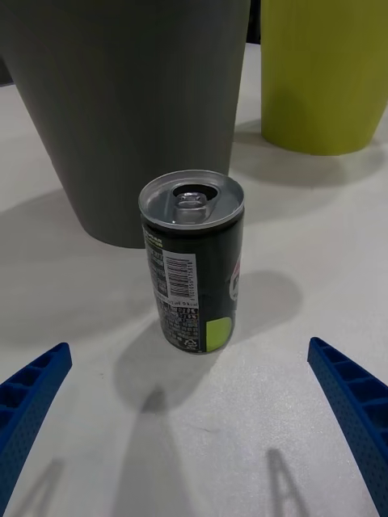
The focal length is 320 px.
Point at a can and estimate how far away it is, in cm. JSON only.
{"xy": [193, 236], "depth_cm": 14.2}
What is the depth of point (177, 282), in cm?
16.2
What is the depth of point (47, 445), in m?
0.17
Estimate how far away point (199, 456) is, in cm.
16.3
